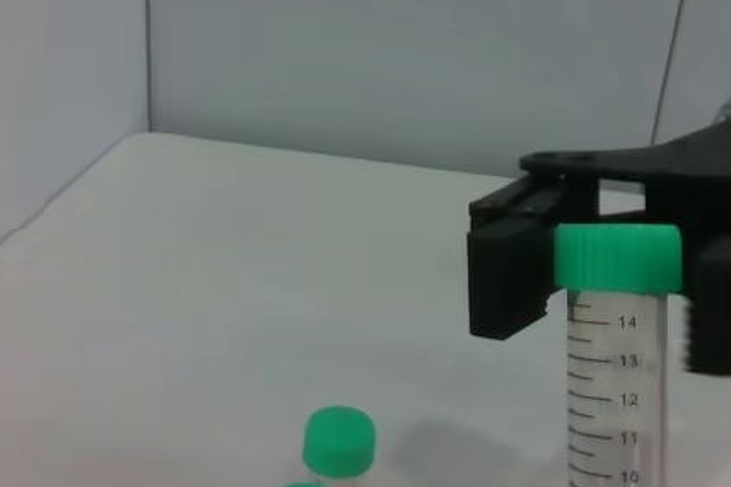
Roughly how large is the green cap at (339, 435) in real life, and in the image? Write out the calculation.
Physical size: about 2.1 cm
Endpoints: (339, 407), (339, 479)
Size in pixels = 479 - 407 = 72 px
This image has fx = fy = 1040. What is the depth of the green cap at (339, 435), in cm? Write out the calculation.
Depth = focal length * physical size / size in pixels = 1040 * 2.1 / 72 = 30.3 cm
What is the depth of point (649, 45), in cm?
72.5
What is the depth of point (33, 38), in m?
0.610
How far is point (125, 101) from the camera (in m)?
0.761
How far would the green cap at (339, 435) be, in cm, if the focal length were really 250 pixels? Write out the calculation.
Depth = focal length * physical size / size in pixels = 250 * 2.1 / 72 = 7.3 cm
